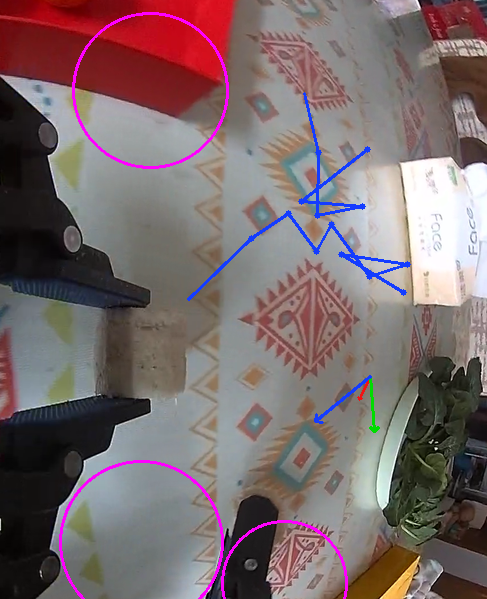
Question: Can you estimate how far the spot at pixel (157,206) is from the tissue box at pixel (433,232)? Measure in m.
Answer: 0.252 metres

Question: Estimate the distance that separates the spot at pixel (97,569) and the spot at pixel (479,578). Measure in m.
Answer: 2.992 metres

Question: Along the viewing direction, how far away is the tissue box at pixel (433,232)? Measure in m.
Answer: 0.285 metres

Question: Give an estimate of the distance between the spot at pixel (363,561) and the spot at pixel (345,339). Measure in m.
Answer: 0.284 metres

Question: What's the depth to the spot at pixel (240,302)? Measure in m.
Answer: 0.179 metres

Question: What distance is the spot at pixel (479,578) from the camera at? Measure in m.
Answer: 1.519 metres

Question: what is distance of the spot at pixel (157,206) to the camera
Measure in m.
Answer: 0.148 metres

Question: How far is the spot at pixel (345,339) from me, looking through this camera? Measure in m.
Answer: 0.242 metres

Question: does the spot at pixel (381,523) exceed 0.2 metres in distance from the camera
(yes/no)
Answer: yes

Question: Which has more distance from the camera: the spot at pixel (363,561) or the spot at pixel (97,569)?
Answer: the spot at pixel (363,561)

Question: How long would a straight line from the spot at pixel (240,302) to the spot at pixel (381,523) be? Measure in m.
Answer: 0.330 metres

